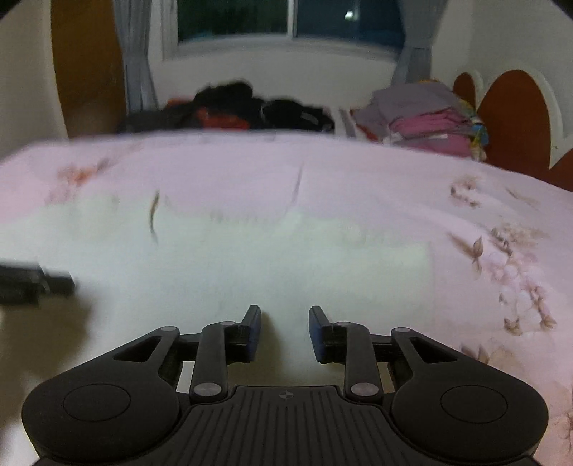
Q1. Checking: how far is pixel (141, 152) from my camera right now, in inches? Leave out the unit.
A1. 14.4

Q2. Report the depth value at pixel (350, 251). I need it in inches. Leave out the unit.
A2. 8.8

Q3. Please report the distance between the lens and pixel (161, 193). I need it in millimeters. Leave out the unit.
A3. 281

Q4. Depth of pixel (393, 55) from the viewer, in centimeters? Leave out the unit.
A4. 135.5

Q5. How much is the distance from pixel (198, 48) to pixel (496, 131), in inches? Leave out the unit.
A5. 75.8

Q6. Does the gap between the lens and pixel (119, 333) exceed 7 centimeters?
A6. yes

